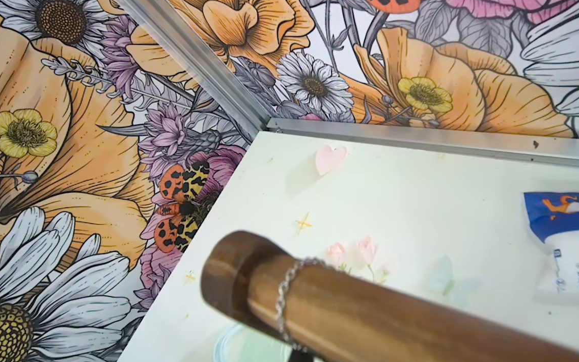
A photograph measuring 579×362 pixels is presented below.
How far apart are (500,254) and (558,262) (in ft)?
0.187

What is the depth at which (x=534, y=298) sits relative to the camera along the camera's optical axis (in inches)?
10.16

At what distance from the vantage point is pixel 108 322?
57.2 cm

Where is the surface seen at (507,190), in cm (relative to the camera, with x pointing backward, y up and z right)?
(-30.8, -0.9, 20.9)

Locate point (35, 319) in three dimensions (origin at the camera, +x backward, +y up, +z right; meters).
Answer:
(-0.511, -0.168, -0.334)

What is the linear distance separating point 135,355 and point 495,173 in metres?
0.506

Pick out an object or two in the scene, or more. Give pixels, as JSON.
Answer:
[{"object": "thin silver necklace", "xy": [282, 304]}]

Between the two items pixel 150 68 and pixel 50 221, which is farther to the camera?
pixel 150 68

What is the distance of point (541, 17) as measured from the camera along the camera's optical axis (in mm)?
225

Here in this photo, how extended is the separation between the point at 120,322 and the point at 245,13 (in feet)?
1.564

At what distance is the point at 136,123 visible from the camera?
546 mm

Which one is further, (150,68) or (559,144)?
(150,68)

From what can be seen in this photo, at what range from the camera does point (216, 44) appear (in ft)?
1.766

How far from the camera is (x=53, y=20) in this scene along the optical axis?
0.458m

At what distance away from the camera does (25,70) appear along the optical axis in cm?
45.2

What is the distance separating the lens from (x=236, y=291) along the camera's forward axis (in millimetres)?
98

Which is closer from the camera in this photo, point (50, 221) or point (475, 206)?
point (475, 206)

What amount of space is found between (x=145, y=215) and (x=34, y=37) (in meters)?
0.270
